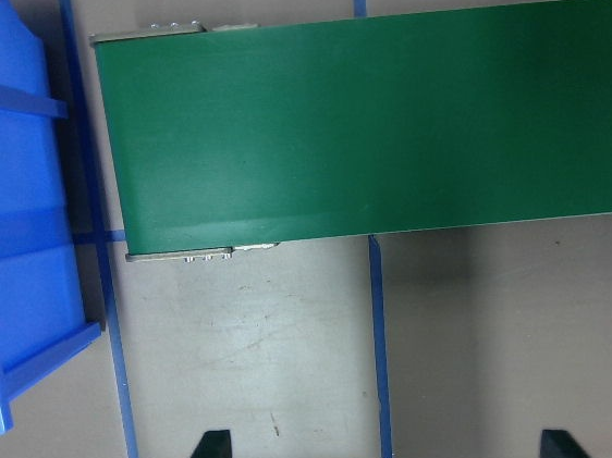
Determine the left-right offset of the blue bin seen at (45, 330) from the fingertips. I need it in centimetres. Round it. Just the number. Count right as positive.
-25
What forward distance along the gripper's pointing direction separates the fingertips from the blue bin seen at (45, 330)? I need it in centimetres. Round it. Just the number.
22
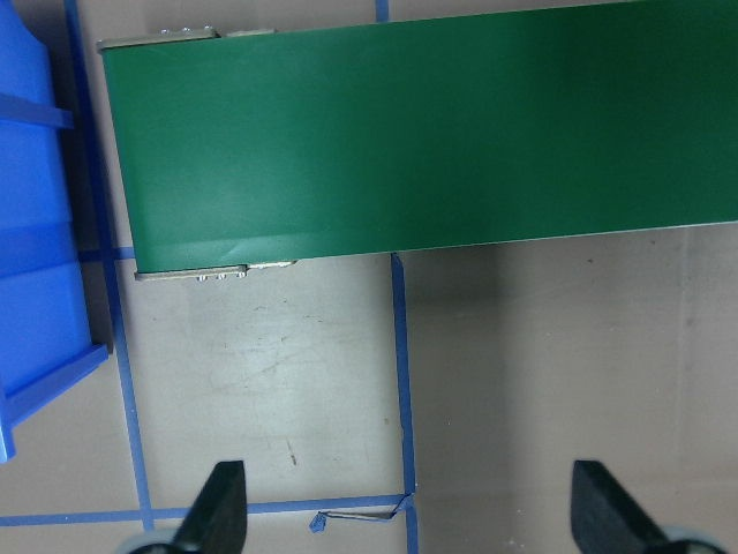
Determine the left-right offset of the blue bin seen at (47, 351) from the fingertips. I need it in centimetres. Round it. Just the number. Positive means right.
-25
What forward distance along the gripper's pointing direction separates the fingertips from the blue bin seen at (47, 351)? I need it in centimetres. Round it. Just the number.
22
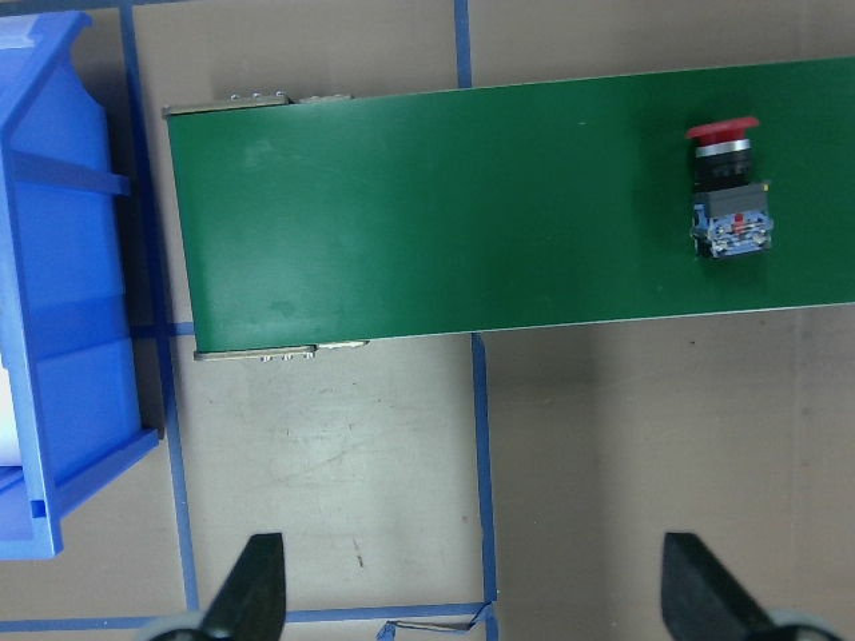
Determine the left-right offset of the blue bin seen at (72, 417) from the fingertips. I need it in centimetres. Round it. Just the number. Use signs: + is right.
-24
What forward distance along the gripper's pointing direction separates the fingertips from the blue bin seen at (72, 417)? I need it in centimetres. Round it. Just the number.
22
